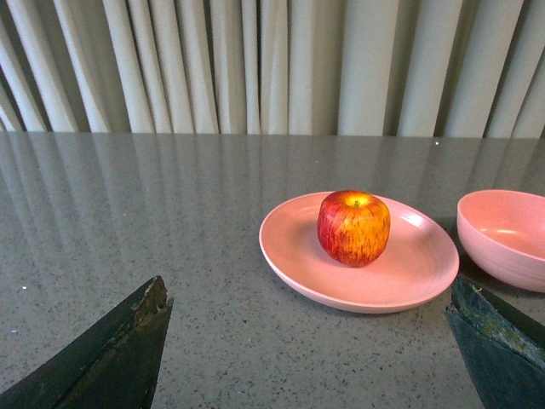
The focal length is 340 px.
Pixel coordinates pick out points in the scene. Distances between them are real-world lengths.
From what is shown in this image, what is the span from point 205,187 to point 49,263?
22.5cm

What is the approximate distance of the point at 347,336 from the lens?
0.269 meters

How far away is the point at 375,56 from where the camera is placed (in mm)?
641

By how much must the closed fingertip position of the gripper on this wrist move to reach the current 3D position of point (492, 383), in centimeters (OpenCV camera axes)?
(4.5, 2.1, -2.0)

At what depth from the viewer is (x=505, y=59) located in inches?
25.42

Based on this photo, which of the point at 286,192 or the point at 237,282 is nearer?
the point at 237,282

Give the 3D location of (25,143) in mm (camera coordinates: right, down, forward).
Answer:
(-505, -135, 690)

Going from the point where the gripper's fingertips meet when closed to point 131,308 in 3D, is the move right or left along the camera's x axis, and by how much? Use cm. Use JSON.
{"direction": "left", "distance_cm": 4.3}

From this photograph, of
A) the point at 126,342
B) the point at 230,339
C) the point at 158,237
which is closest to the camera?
the point at 126,342

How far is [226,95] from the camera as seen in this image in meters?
0.692

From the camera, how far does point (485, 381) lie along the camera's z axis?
3.30 inches

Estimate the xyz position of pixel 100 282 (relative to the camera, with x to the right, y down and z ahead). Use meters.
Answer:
(-0.165, 0.070, 0.325)

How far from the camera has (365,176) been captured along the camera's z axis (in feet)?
1.811

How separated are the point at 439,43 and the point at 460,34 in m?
0.054

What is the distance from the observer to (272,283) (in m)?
0.322

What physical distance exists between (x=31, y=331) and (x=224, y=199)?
26.4cm

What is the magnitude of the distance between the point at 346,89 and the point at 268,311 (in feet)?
1.780

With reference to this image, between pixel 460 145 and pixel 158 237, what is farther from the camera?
pixel 460 145

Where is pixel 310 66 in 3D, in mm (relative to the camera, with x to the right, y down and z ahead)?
(74, -277, 659)

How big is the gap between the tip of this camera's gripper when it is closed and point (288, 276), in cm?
19.4

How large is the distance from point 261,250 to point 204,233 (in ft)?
0.249

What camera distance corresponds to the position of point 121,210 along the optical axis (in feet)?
1.474

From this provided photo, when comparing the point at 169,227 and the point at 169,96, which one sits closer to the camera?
the point at 169,227

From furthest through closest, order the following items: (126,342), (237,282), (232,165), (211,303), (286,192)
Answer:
(232,165)
(286,192)
(237,282)
(211,303)
(126,342)

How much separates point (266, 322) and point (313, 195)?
0.189 meters

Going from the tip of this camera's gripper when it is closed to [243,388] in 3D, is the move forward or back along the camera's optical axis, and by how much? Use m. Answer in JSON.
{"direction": "forward", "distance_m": 0.128}

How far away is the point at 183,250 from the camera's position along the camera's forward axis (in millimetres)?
369
